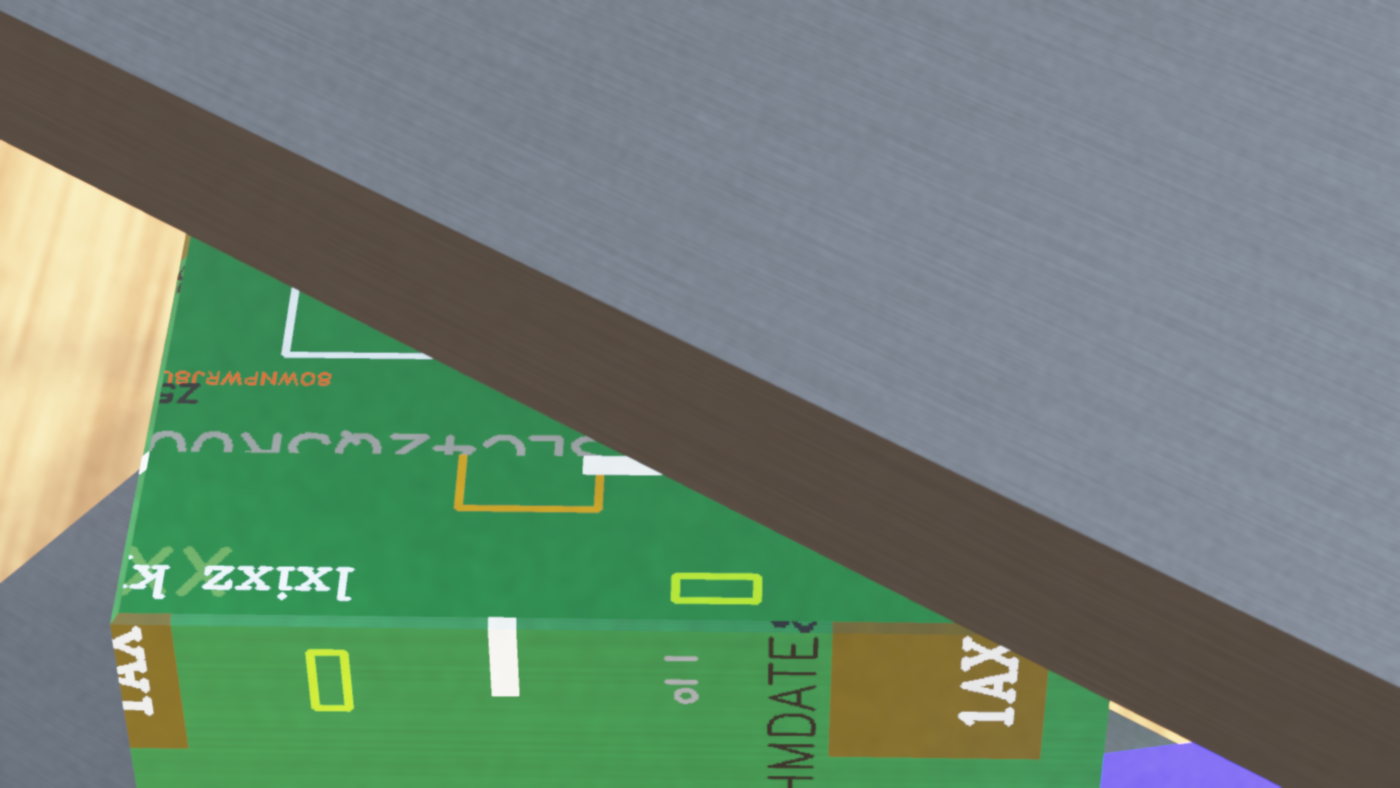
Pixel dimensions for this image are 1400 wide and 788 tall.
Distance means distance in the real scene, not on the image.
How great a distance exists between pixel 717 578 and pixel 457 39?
0.101 m

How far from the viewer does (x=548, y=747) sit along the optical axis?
1.181ft

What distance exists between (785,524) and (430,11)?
0.167 feet

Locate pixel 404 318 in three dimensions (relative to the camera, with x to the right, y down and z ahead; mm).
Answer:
(-21, -5, 258)

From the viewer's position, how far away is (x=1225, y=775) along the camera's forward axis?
0.508 metres

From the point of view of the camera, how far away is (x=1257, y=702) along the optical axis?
22.5cm

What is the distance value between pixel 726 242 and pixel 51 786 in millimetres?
335

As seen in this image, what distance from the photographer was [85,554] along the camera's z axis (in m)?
0.595

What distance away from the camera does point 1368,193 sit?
251 millimetres

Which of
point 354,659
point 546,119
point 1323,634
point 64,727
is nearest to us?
point 1323,634

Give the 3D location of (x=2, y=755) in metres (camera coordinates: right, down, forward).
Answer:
(-0.110, 0.057, 0.562)

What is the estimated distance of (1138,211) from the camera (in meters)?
0.249

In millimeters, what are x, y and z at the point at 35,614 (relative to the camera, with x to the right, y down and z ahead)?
(-109, 36, 585)

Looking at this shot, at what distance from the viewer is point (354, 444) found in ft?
1.203

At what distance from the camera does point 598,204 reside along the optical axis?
0.250 metres

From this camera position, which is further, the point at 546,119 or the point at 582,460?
the point at 582,460

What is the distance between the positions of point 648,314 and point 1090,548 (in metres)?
0.035

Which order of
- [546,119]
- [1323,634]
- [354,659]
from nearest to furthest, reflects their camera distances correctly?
[1323,634]
[546,119]
[354,659]

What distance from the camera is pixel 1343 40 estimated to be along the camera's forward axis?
0.264 metres

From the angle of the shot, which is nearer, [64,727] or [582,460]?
[582,460]

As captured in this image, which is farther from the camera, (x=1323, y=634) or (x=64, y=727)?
(x=64, y=727)

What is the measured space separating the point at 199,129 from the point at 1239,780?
282 mm

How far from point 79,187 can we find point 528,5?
43.4cm
